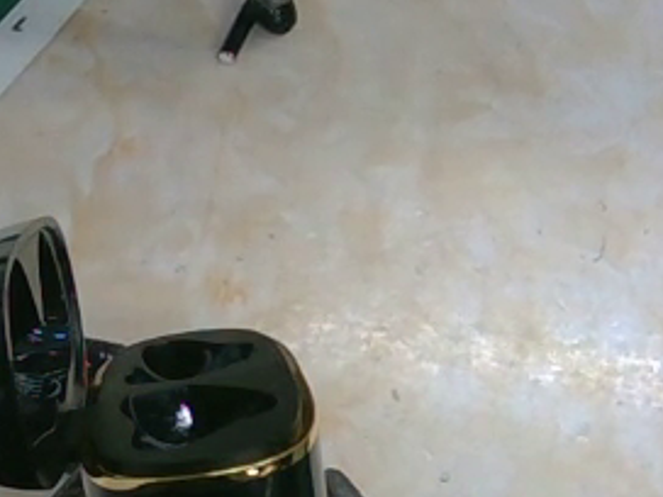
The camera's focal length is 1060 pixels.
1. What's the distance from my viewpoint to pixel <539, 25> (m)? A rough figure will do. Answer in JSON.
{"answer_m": 0.38}
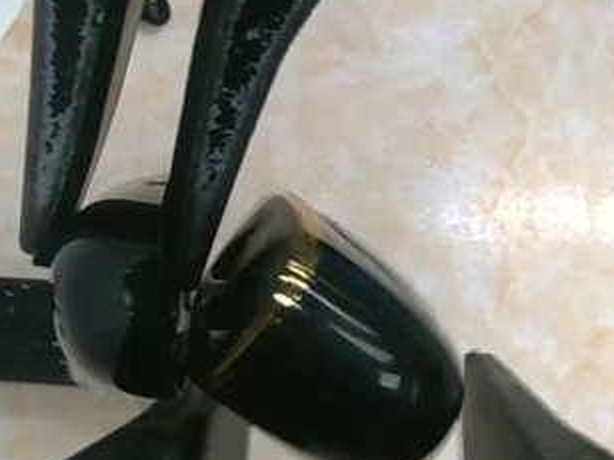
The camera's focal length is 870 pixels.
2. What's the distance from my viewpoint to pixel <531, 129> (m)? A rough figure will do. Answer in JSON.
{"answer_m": 0.38}
